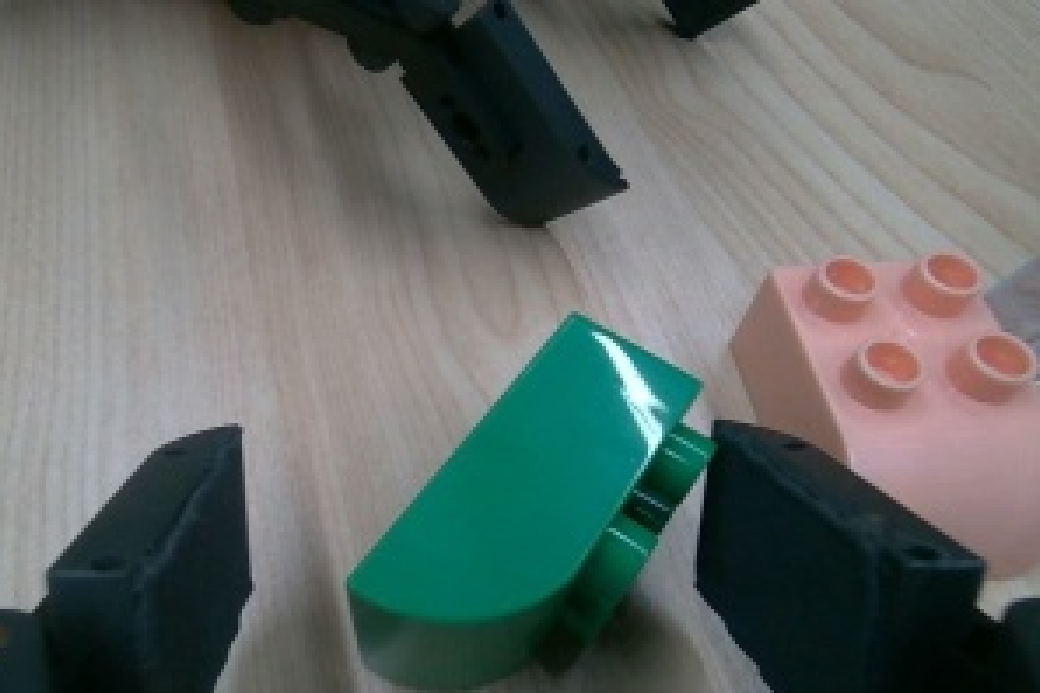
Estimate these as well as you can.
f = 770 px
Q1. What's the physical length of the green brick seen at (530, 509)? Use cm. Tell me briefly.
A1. It measures roughly 5.3 cm.

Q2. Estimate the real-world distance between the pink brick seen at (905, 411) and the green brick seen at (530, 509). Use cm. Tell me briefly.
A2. I get 6.0 cm.

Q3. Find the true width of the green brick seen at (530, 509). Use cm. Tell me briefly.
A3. 2.6 cm wide.

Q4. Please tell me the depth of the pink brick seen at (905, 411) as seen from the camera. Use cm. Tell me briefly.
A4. Around 10.6 cm.

